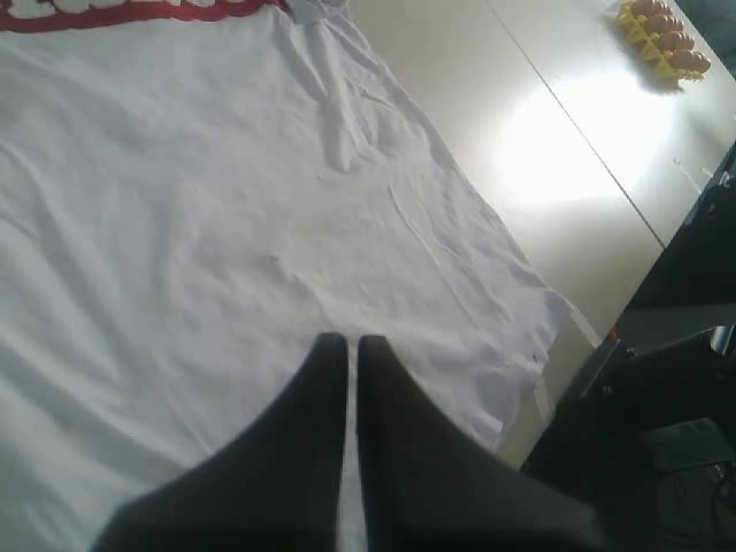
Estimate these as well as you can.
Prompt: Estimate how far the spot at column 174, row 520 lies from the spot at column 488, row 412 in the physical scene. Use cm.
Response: 39.2

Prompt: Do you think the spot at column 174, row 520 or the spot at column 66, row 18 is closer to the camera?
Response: spot at column 174, row 520

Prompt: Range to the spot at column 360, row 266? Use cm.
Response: 41.3

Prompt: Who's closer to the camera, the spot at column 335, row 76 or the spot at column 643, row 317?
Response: spot at column 335, row 76

